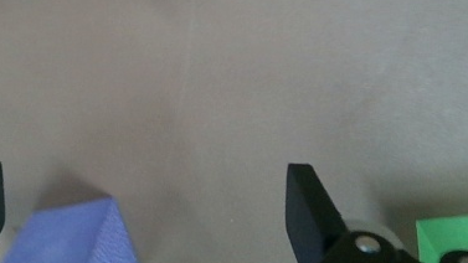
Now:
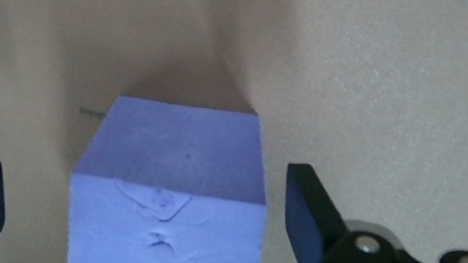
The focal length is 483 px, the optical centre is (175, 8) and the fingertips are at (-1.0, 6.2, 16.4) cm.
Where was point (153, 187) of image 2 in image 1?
out of view
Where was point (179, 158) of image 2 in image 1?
[51, 249]
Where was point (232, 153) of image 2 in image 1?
[84, 233]
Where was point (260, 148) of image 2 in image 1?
[102, 224]
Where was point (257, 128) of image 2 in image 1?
[107, 208]
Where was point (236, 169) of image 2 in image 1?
[81, 245]
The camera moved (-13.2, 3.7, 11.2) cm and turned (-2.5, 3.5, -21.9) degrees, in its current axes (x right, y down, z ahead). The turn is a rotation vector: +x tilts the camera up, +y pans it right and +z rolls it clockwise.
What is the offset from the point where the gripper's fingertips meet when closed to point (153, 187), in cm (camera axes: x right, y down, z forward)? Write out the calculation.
Same point in image 1: out of view, so can't triangulate
Depth by eye ~ 14.3 cm
Right of the camera = (x - centre x) * depth / focal length = (153 - 175) * 14.3 / 483 = -0.7 cm
Down from the camera = (y - centre y) * depth / focal length = (187 - 8) * 14.3 / 483 = 5.3 cm
From the fingertips = (right, down, depth) - fingertips = (-0.7, 5.3, 14.3) - (-1.0, 6.2, 16.4) = (0.3, -0.9, -2.1) cm
Between the fingers? maybe
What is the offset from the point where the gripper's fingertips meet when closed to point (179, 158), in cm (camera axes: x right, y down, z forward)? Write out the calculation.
Same point in image 1: (51, 249)
Lens distortion: small
Corrected for the turn = (51, 249) rotated by (2.5, -3.5, 21.9) degrees = (-56, 160)
Shift in x = -56 - 179 = -235 px
Pixels from centre = -56 - 175 = -231 px
Depth = (focal length * move right - pixels from centre * move ahead) / shift = (483 * (-13.2) - (-231) * 11.2) / (-235) = (-6375.6 - (-2587.2)) / (-235) = -3788.4 / (-235) = 16.1 cm
Right of the camera = (x - centre x) * depth / focal length = (179 - 175) * 16.1 / 483 = 0.1 cm
Down from the camera = (y - centre y) * depth / focal length = (158 - 8) * 16.1 / 483 = 5.0 cm
From the fingertips = (right, down, depth) - fingertips = (0.1, 5.0, 16.1) - (-1.0, 6.2, 16.4) = (1.1, -1.2, -0.3) cm
Between the fingers? maybe
